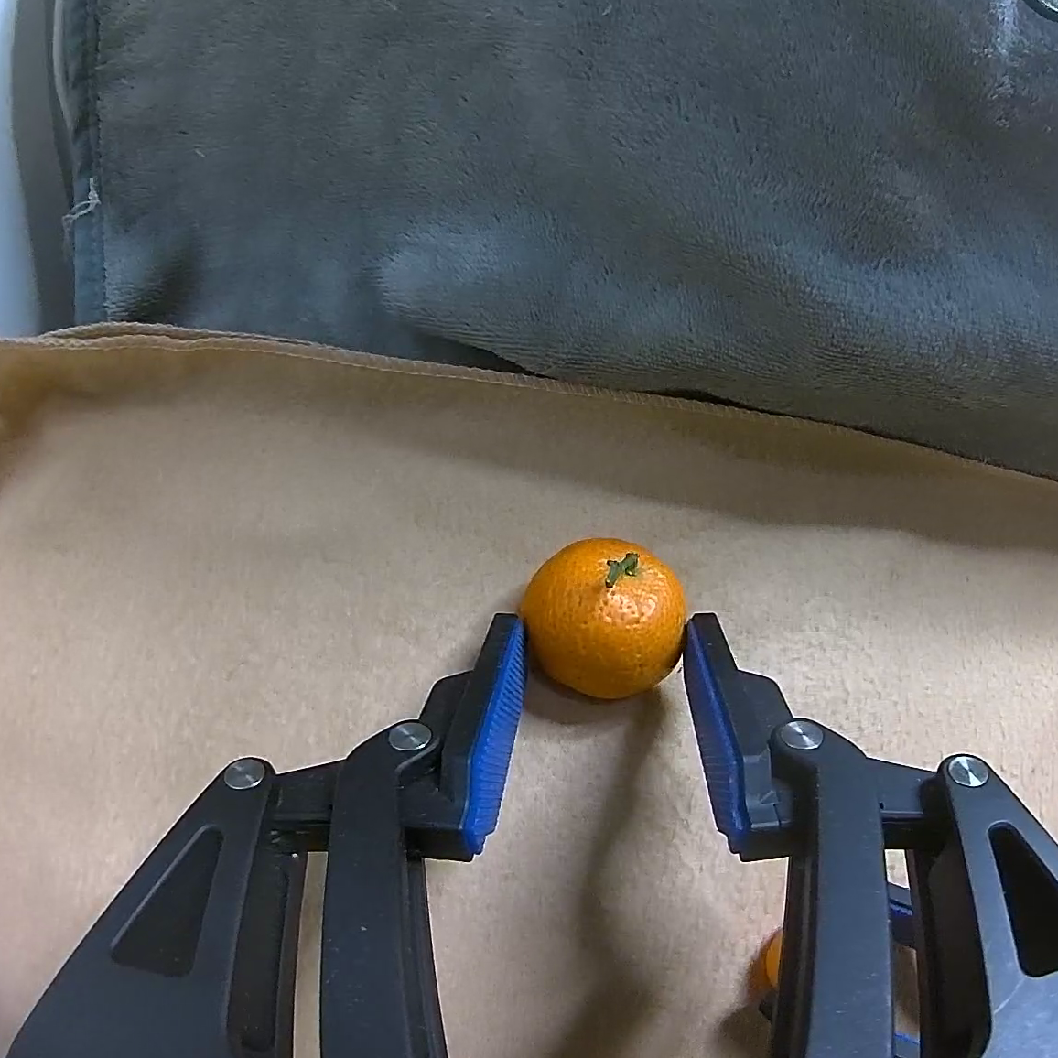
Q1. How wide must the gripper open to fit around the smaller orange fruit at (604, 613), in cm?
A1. 3.4cm

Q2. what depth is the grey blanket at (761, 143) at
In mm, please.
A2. 104mm

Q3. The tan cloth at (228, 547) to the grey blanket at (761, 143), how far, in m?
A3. 0.159m

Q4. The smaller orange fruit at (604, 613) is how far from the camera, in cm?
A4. 10.9cm

